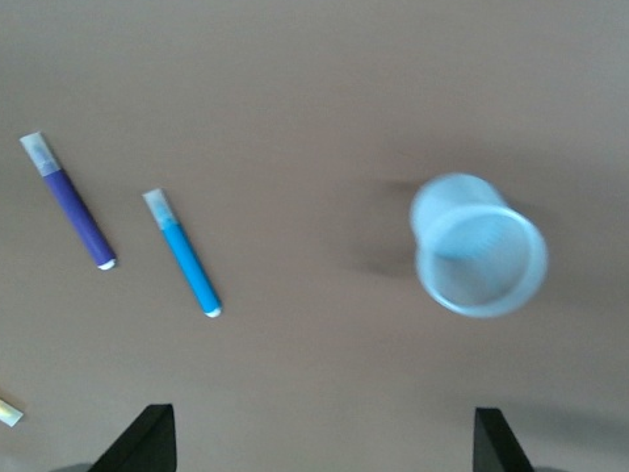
In the gripper's forward direction, the gap from the tips to the blue marker measures 12.1 inches.
The purple pen is positioned to the gripper's left.
Along the tool axis, the light blue cup sits beyond the tool tip by 11.8 inches.
The lateral offset of the light blue cup from the gripper fingertips is 4.6 inches right.
